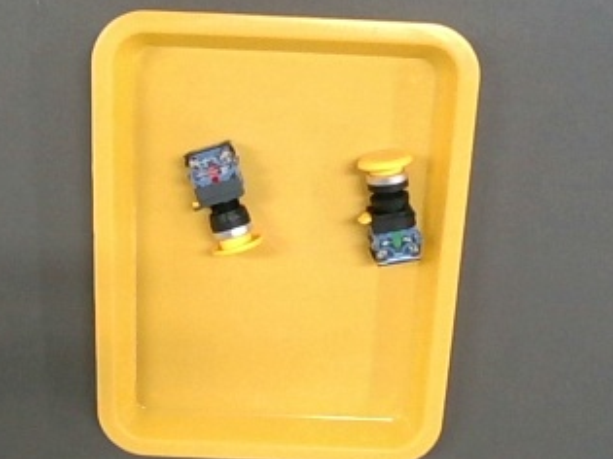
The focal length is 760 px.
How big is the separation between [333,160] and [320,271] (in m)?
0.086

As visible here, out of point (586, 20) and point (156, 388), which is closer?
point (586, 20)

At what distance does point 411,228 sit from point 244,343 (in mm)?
161

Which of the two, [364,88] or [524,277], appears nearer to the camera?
[364,88]

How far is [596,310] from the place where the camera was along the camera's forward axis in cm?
59.6

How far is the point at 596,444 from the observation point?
62.4cm

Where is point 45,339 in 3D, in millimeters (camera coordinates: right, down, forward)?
(-208, 87, 585)

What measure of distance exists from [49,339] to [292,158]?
0.788 ft

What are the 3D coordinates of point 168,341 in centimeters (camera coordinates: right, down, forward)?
(-10.9, 8.8, 58.8)

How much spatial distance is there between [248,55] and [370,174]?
0.122 metres

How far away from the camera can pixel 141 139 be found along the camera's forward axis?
549mm

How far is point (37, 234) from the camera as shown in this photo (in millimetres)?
565

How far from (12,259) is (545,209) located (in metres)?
0.408

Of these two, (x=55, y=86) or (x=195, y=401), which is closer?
(x=55, y=86)

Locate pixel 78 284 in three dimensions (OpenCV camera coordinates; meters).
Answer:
(-0.177, 0.043, 0.576)

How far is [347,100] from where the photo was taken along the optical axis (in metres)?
0.549

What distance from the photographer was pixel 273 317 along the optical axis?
58.8cm

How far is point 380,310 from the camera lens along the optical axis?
58.9 centimetres

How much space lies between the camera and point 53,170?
555 millimetres

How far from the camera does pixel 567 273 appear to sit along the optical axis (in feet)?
1.930

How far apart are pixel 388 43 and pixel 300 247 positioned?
0.533 ft
